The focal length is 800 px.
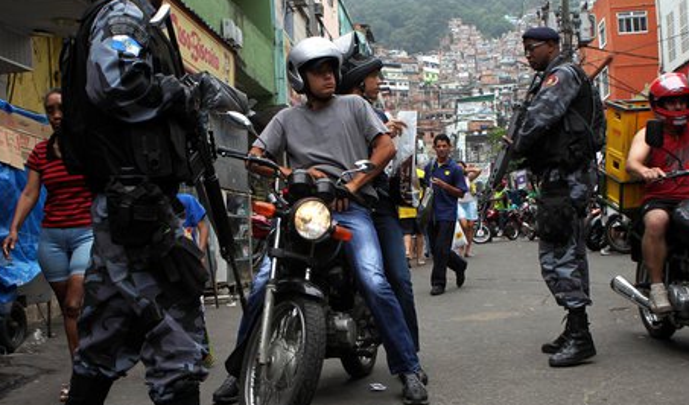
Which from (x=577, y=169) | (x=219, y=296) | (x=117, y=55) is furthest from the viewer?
(x=219, y=296)

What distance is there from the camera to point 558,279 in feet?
15.5

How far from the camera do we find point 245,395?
3.45 metres

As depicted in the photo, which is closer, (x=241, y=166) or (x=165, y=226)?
(x=165, y=226)

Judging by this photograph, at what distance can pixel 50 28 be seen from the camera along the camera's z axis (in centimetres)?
756

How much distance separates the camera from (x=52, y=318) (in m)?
8.00

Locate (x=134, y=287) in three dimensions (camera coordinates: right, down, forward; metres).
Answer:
(-0.71, 0.28, 2.71)

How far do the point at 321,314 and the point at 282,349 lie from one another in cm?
23

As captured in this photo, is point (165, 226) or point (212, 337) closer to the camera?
point (165, 226)

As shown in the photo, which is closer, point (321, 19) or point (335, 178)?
point (335, 178)

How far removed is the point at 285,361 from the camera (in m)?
3.34

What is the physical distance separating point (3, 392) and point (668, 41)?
2818 centimetres

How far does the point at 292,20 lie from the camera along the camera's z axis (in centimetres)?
2384

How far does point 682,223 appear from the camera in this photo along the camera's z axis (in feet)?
15.0

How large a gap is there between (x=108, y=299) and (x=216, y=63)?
1123cm

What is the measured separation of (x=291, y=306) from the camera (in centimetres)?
349

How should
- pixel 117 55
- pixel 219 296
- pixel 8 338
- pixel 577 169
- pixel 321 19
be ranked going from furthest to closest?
pixel 321 19
pixel 219 296
pixel 8 338
pixel 577 169
pixel 117 55

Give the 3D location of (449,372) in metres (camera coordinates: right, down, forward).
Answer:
(0.61, 0.98, 4.62)

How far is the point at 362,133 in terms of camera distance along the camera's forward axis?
13.7ft

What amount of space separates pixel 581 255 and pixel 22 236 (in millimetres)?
4347

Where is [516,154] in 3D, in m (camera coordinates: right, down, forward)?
(1.07, -0.30, 4.91)

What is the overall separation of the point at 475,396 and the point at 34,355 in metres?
3.58

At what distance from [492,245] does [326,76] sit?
15.8 m
